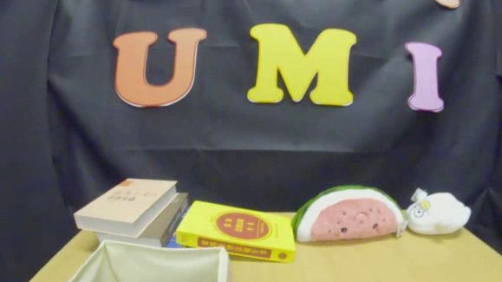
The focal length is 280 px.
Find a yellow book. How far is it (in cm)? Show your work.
Location: (248, 232)
Edge pixels: (181, 221), (294, 241)
Size in the image = √((294 − 181)² + (241 − 221)²) = 115 px
True size ≈ 26.9 cm
Depth = focal length × true size ÷ size in the image = 280 × 26.9 ÷ 115 = 65.5 cm
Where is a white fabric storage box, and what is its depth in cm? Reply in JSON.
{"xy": [175, 272], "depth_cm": 35.9}
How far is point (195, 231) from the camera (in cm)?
58.4
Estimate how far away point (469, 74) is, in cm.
93.0
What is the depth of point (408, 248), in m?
0.69
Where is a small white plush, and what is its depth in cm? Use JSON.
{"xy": [437, 212], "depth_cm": 70.2}
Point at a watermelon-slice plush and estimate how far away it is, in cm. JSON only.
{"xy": [352, 212], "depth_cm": 68.1}
